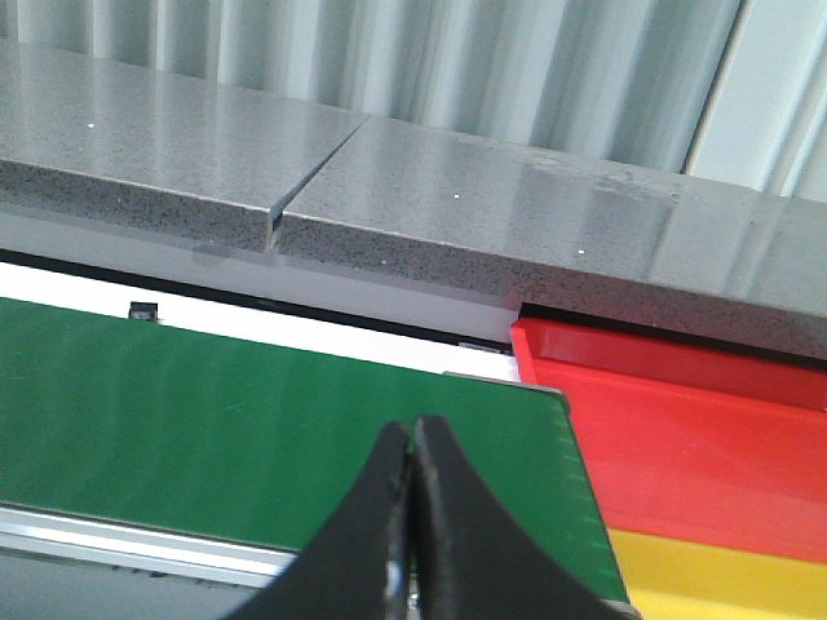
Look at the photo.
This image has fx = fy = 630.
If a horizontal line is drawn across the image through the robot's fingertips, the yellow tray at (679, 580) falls below it.
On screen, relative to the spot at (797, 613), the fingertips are higher.
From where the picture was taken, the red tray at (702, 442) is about 49.2 centimeters away.
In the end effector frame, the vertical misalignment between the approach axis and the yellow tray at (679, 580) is 19.4 centimeters down.
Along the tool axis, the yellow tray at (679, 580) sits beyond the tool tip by 17.2 centimeters.
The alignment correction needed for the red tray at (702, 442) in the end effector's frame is 21.9 centimeters right and 20.7 centimeters down.
